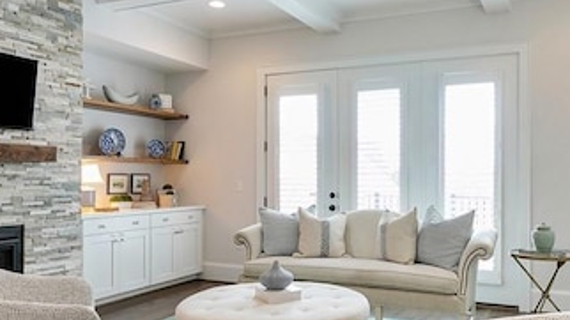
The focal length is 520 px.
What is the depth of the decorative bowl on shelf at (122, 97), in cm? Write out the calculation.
Edge pixels: (101, 87), (139, 97)
Real size ~ 40.2 cm
Size in pixels = sqrt((139 - 101)**2 + (97 - 87)**2) = 39 px
Distance from the camera = focal length * real size / size in pixels = 520 * 40.2 / 39 = 536.0 cm
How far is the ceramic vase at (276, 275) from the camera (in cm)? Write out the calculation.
Edge pixels: (285, 268), (265, 290)
Real size ~ 16.1 cm
Size in pixels = sqrt((285 - 265)**2 + (290 - 268)**2) = 30 px
Distance from the camera = focal length * real size / size in pixels = 520 * 16.1 / 30 = 279.1 cm
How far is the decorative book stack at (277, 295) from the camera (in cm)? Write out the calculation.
Edge pixels: (255, 294), (301, 295)
Real size ~ 24.4 cm
Size in pixels = sqrt((301 - 255)**2 + (295 - 294)**2) = 46 px
Distance from the camera = focal length * real size / size in pixels = 520 * 24.4 / 46 = 275.8 cm
